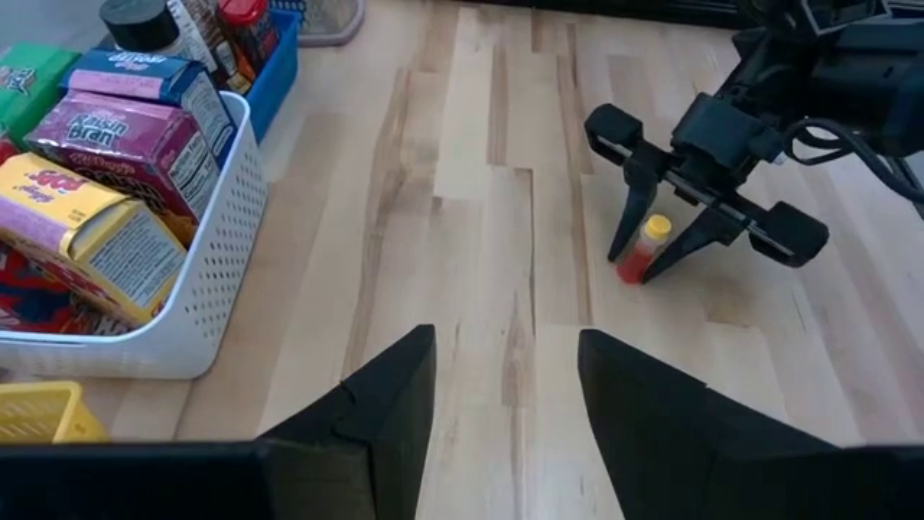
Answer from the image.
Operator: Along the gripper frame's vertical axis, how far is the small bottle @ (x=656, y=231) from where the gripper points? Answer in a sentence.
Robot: Go 3.3 cm down.
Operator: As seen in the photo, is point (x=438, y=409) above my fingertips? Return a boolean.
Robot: False.
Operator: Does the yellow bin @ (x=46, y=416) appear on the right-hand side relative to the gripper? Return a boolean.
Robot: False
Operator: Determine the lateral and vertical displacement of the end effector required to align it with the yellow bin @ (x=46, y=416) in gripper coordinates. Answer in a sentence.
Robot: The gripper should go 24.4 cm left and 11.3 cm down.
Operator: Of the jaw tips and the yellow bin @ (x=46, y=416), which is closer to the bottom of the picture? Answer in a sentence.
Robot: The yellow bin @ (x=46, y=416) is closer to the bottom edge than the jaw tips.
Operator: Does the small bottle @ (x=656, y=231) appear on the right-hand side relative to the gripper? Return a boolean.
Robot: True
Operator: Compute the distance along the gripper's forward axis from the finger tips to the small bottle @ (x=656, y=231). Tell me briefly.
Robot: Something like 21.2 cm.
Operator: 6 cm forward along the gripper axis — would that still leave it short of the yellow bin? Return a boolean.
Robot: True
